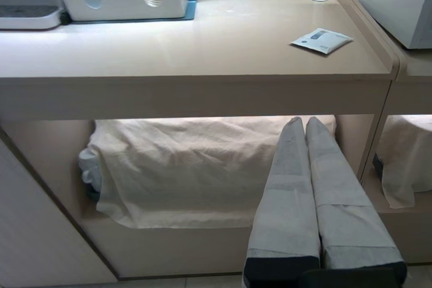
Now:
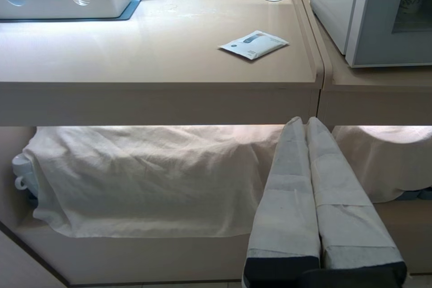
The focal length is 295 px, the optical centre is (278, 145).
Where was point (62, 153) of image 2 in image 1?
[124, 148]
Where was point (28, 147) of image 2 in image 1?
[92, 143]
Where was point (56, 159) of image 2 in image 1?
[119, 154]
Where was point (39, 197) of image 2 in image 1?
[101, 191]
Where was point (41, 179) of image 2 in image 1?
[105, 173]
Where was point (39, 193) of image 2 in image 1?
[102, 187]
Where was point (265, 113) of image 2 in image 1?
[339, 103]
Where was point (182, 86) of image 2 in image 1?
[269, 78]
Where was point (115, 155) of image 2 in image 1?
[175, 149]
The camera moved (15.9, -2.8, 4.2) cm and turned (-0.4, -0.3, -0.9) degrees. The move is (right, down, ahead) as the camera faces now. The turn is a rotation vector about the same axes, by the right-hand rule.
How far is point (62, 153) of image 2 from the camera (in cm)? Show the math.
Match in image 1: (124, 148)
Lens distortion: small
Corrected for the turn = (124, 148) rotated by (0.4, 0.3, 0.9) degrees = (126, 144)
Parallax in x = 126 − 62 = 64 px
Pixels from centre = 126 − 278 = -152 px
Depth = (focal length × move right − pixels from centre × move ahead) / parallax = (295 × 15.9 − (-152) × 4.2) / 64 = (4690.5 − (-638.4)) / 64 = 5328.9 / 64 = 83.3 cm
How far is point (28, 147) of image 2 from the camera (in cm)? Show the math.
Match in image 1: (92, 143)
Lens distortion: small
Corrected for the turn = (92, 143) rotated by (0.4, 0.3, 0.9) degrees = (94, 138)
Parallax in x = 94 − 28 = 66 px
Pixels from centre = 94 − 278 = -184 px
Depth = (focal length × move right − pixels from centre × move ahead) / parallax = (295 × 15.9 − (-184) × 4.2) / 66 = (4690.5 − (-772.8)) / 66 = 5463.3 / 66 = 82.8 cm
